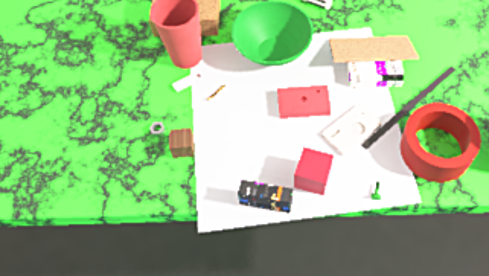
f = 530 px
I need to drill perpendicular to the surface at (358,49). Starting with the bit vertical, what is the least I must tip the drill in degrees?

24°

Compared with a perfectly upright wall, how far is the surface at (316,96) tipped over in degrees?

90°

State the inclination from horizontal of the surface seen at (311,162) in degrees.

0°

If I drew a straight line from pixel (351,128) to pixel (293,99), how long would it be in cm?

9.8 cm

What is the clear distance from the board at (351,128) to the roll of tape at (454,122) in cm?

3.4 cm

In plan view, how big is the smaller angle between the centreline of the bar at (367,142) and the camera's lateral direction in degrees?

40°

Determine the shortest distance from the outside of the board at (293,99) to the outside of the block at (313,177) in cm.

7.3 cm

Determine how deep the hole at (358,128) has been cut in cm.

0.5 cm

